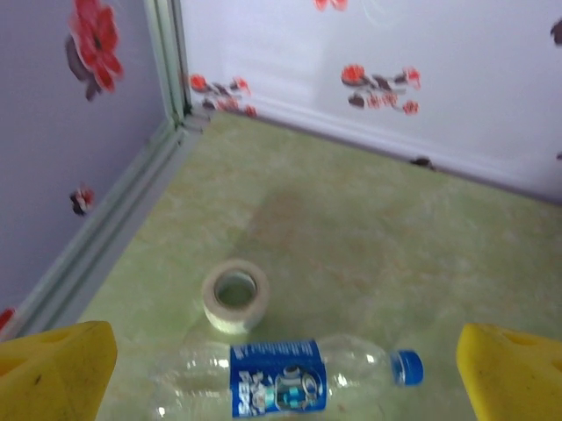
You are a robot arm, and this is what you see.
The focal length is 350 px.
<question>Is the distance from the camera to pixel <395, 331> smaller than the distance from the camera to pixel <493, 331>?
(A) No (B) Yes</question>
<answer>A</answer>
<question>In this picture, how far from the camera is pixel <289, 117>?
(A) 545 mm (B) 795 mm (C) 1160 mm</question>
<answer>A</answer>
<question>Pixel <289, 117> and pixel <395, 331>: distance?
(A) 346 mm (B) 2800 mm (C) 695 mm (D) 1395 mm</question>
<answer>A</answer>
<question>From the camera, how far is pixel <161, 329>?
(A) 1438 mm (B) 343 mm (C) 702 mm</question>
<answer>B</answer>
